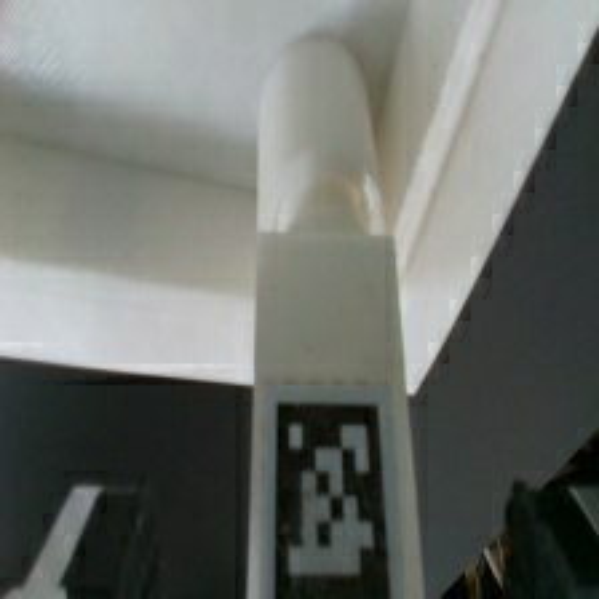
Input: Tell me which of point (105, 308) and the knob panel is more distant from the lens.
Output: Not in the image
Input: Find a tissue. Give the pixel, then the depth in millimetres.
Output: Tissue not found
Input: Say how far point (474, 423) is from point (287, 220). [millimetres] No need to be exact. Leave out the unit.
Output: 166
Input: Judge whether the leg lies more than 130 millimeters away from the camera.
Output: No
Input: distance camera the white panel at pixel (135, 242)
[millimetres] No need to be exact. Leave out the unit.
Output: 122
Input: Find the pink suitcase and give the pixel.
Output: Not visible
